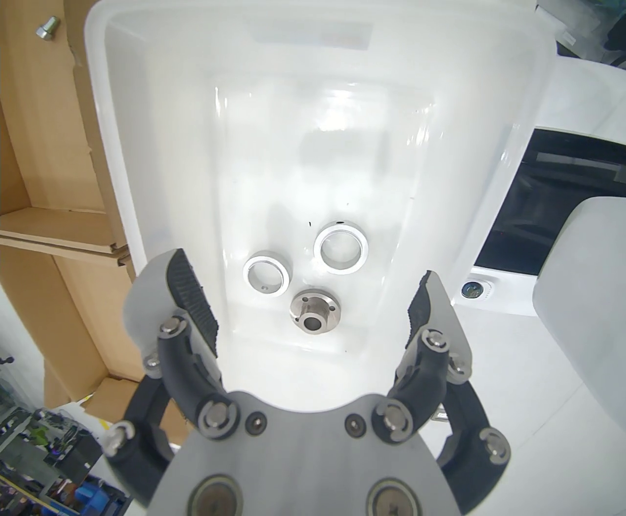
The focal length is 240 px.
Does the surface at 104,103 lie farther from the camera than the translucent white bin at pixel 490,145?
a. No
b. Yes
a
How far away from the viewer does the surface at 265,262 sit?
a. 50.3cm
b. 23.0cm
b
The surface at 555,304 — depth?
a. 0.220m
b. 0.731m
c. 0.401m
a
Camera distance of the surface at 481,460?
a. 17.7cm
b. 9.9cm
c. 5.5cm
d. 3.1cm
c
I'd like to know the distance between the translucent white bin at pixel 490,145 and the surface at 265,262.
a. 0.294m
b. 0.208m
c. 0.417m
b
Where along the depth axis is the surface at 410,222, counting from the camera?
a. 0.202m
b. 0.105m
a
